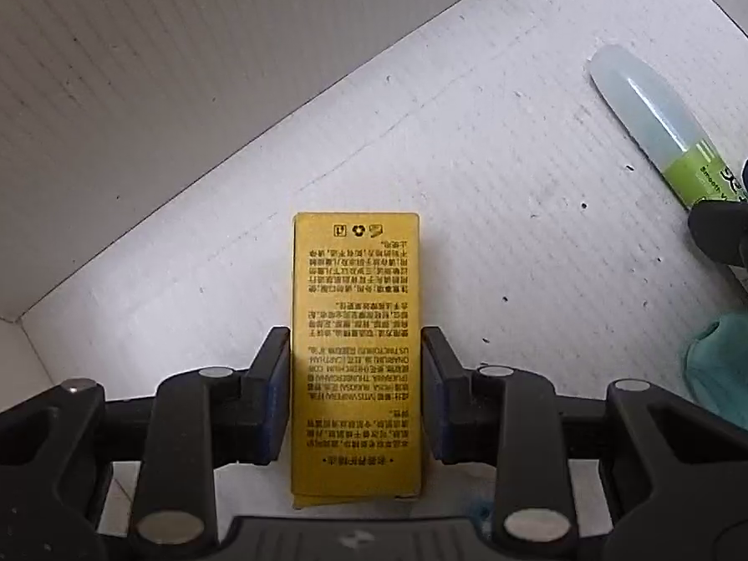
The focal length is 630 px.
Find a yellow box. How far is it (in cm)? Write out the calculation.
Position in the image: (354, 297)
Edges: (358, 212), (358, 500)
Span in pixels = 500 − 212 = 288 px
Real span ≈ 6.9 cm
Depth = focal length × real span ÷ span in pixels = 630 × 6.9 ÷ 288 = 15.1 cm
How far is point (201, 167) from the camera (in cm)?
18.3
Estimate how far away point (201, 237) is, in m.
0.185
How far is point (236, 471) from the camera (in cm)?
16.3
